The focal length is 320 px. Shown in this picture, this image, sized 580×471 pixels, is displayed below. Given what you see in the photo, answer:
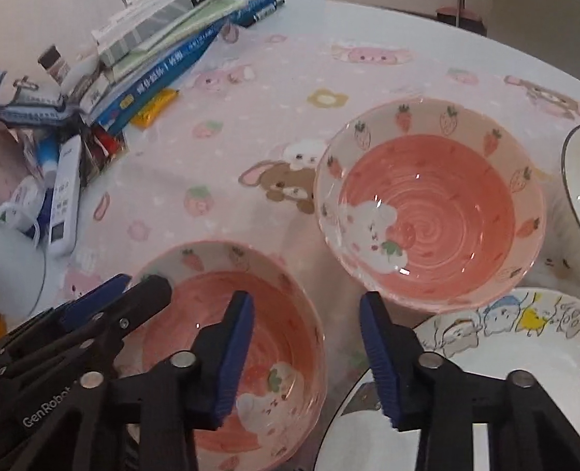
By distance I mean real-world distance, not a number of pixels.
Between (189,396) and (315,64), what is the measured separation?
304 millimetres

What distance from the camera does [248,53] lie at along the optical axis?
32.1 cm

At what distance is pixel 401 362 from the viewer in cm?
7.9

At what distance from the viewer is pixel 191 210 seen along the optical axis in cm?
24.7

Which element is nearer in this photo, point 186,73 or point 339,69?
point 339,69

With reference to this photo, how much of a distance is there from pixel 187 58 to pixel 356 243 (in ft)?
1.017

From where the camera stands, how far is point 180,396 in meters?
0.067

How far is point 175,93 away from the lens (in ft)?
1.039

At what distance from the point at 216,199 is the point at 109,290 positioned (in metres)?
0.108

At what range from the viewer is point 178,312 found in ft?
0.607

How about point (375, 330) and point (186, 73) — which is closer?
point (375, 330)

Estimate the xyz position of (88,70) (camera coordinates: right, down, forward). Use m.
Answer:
(-0.266, -0.208, 0.311)

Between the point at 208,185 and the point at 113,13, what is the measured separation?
2180mm

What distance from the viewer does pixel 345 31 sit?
11.81 inches

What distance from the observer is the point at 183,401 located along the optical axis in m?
0.066

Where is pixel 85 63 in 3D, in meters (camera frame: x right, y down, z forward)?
(-0.273, -0.218, 0.308)

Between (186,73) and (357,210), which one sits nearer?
(357,210)

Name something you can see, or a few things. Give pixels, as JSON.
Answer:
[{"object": "large white plate", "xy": [515, 365]}, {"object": "white mug", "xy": [6, 266]}]
